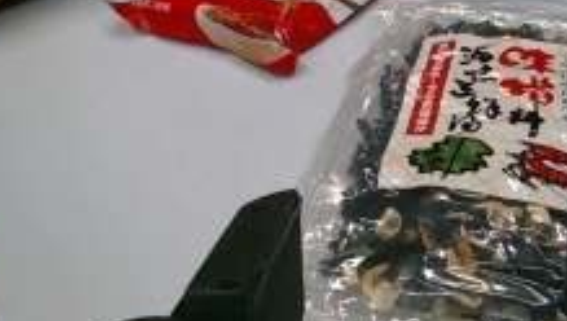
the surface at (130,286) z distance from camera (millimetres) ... 263
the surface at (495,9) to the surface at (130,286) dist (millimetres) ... 254
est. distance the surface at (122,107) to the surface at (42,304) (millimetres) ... 128
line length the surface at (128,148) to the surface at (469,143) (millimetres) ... 186
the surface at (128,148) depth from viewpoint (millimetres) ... 327
